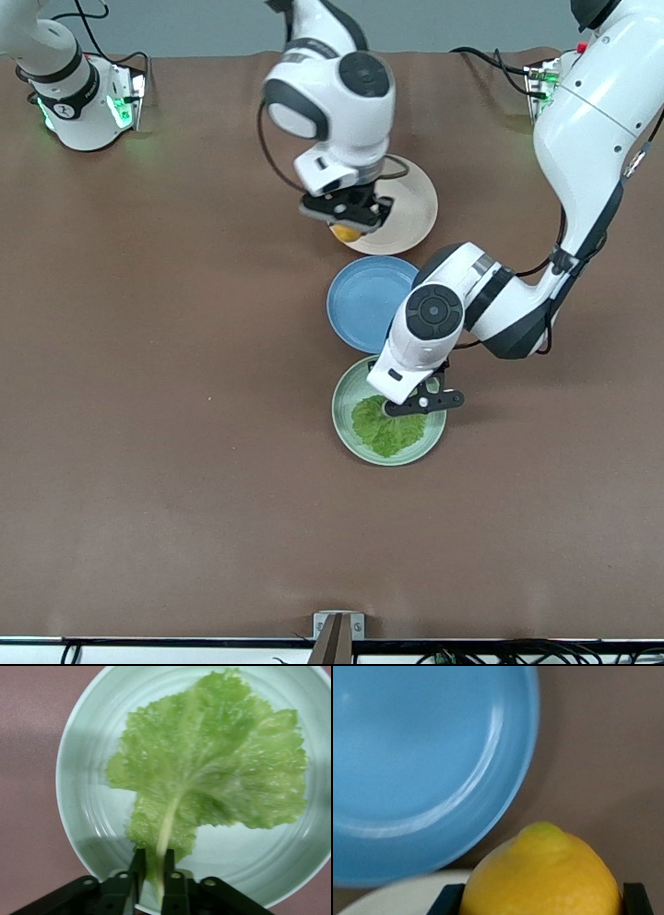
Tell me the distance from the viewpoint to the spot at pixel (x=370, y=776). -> Around 26.5 cm.
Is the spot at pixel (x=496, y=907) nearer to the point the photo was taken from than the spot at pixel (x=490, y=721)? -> yes
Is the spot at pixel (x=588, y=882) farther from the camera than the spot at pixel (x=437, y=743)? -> no
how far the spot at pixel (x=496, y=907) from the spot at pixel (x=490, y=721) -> About 13.9 cm, straight-line.
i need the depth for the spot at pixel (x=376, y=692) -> Maybe 25.7 cm.
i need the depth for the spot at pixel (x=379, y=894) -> Somewhere near 25.1 cm.
